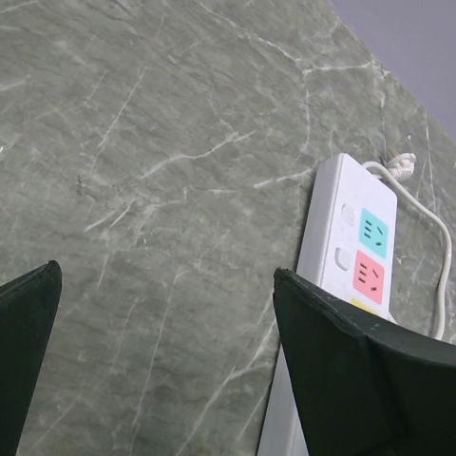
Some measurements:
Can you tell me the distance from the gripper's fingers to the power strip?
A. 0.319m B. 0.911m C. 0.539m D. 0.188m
D.
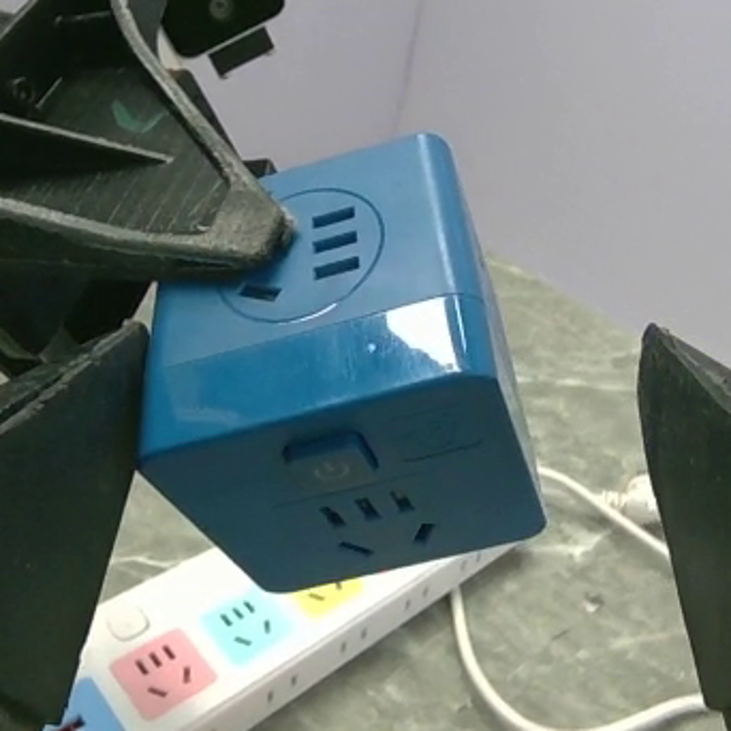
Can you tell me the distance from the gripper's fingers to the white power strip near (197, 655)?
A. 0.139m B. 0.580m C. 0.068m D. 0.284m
D.
